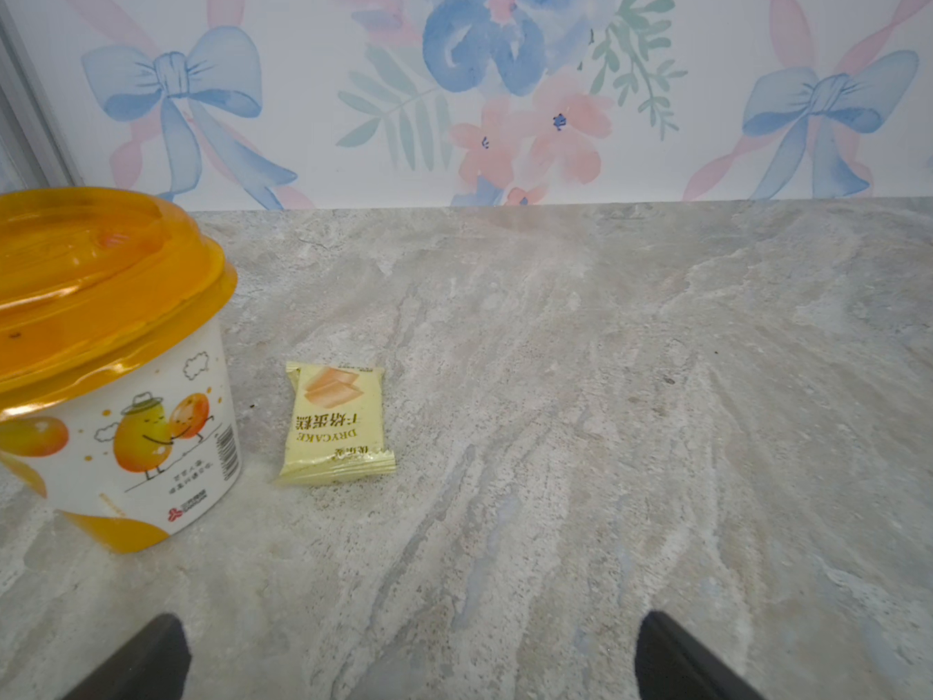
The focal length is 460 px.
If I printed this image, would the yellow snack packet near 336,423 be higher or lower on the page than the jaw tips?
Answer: higher
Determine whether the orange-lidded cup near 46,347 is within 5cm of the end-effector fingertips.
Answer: no
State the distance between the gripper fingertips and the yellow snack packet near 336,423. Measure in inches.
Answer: 5.2
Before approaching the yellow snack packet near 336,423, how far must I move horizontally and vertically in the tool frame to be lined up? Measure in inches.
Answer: left by 1.3 / down by 1.2
